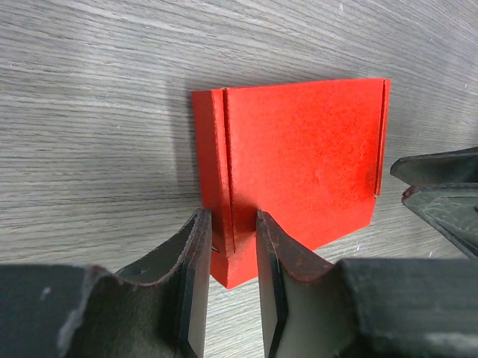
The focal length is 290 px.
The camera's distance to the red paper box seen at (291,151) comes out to 15.1 cm.
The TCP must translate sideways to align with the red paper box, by 3.0 cm right.
